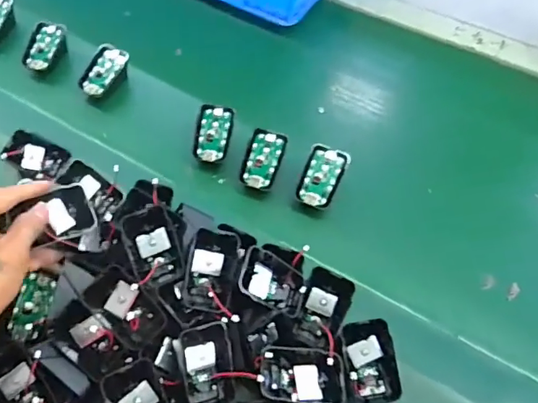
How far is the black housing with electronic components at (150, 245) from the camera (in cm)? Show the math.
Edge pixels: (141, 209), (164, 284)
Actual size ≈ 7.0 cm
Size in the image = sqrt((164 - 141)^2 + (284 - 209)^2) = 78 px
Focal length ≈ 480 px
Depth = focal length * actual size / size in the image = 480 * 7.0 / 78 = 43.1 cm
